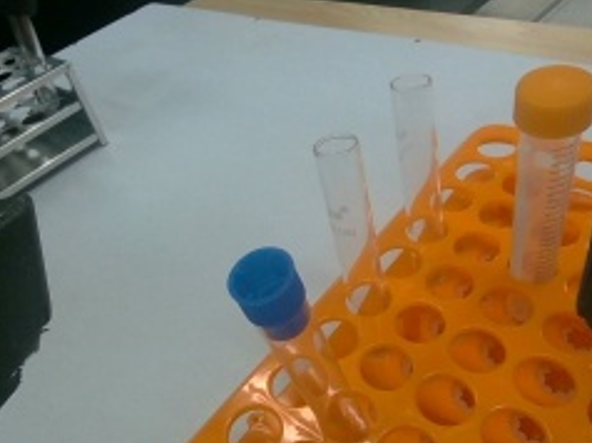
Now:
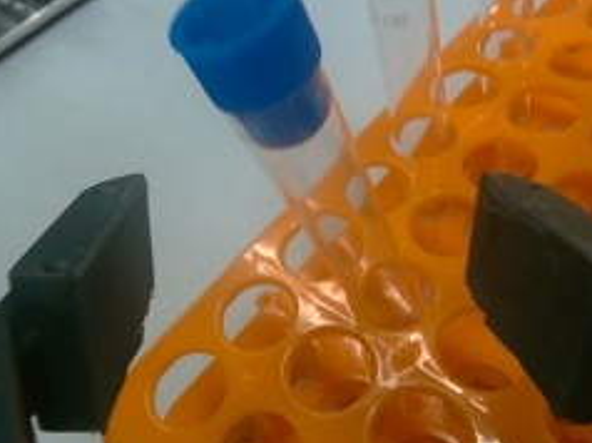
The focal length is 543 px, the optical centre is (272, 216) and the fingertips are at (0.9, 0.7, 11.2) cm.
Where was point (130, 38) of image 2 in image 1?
[131, 182]
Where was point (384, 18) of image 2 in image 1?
[339, 230]
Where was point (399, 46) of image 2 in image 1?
[349, 246]
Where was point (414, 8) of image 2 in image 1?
[358, 226]
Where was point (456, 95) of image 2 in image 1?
[388, 266]
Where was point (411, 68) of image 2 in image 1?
[357, 253]
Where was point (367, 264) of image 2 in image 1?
[331, 393]
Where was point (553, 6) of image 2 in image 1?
[455, 203]
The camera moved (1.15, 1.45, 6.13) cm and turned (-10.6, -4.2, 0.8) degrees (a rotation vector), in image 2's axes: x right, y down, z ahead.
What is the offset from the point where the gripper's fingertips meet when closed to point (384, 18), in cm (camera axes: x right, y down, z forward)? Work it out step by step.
In image 1: (339, 230)
Lens distortion: small
Without the rotation = (339, 230) rotated by (10.6, 4.2, -0.8) degrees = (381, 127)
Shift in y = 127 - 18 = 109 px
Pixels from centre = 127 - 216 = -89 px
Depth = (focal length * move down - pixels from centre * move ahead) / shift = (543 * 1.45 - (-89) * 6.13) / 109 = (787.35 - (-545.57)) / 109 = 1332.92 / 109 = 12.2 cm
Right of the camera = (x - centre x) * depth / focal length = (384 - 272) * 12.2 / 543 = 2.5 cm
Down from the camera = (y - centre y) * depth / focal length = (18 - 216) * 12.2 / 543 = -4.4 cm
Offset = (right, down, depth) - fingertips = (2.5, -4.4, 12.2) - (0.9, 0.7, 11.2) = (1.6, -5.1, 1.0) cm
Between the fingers? no
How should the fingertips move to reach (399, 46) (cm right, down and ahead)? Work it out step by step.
In image 1: (349, 246)
Lens distortion: small
Without the rotation = (349, 246) rotated by (10.6, 4.2, -0.8) degrees = (391, 143)
Shift in y = 143 - 46 = 97 px
Pixels from centre = 143 - 216 = -73 px
Depth = (focal length * move down - pixels from centre * move ahead) / shift = (543 * 1.45 - (-73) * 6.13) / 97 = (787.35 - (-447.49)) / 97 = 1234.84 / 97 = 12.7 cm
Right of the camera = (x - centre x) * depth / focal length = (399 - 272) * 12.7 / 543 = 3.0 cm
Down from the camera = (y - centre y) * depth / focal length = (46 - 216) * 12.7 / 543 = -4.0 cm
Offset = (right, down, depth) - fingertips = (3.0, -4.0, 12.7) - (0.9, 0.7, 11.2) = (2.1, -4.7, 1.5) cm
Between the fingers? no
